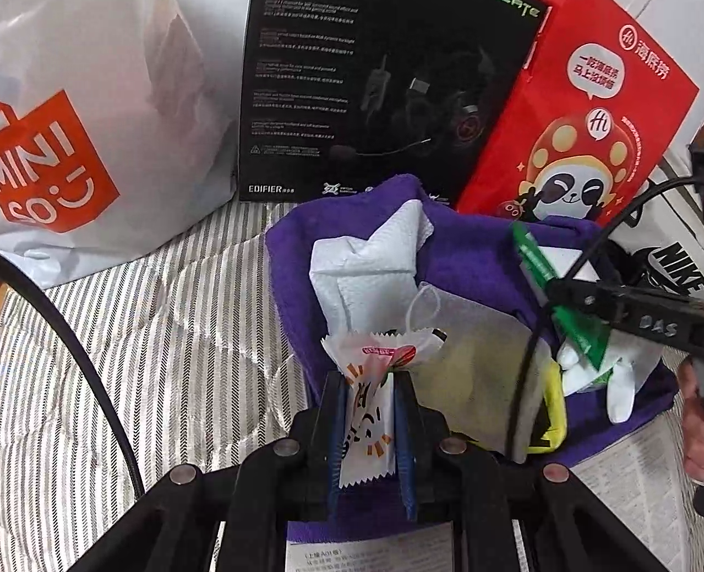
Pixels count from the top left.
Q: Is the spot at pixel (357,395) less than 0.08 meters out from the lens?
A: no
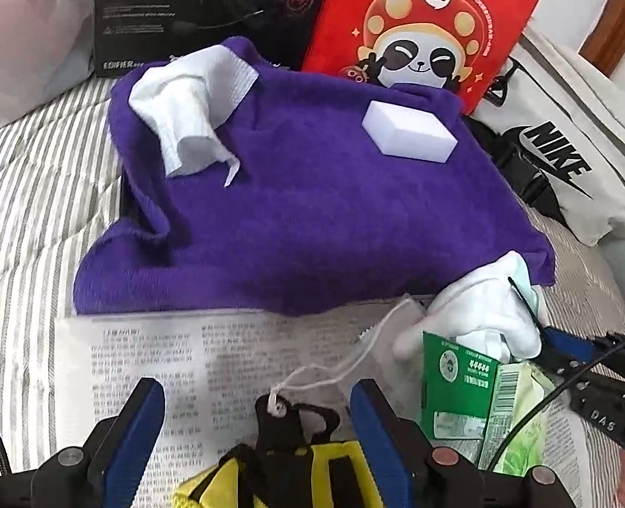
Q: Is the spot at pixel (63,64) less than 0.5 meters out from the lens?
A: yes
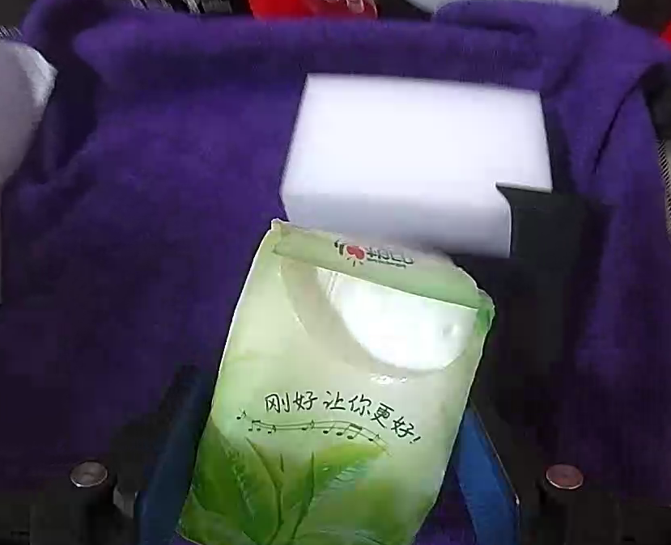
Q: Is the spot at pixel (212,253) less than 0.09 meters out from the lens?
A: no
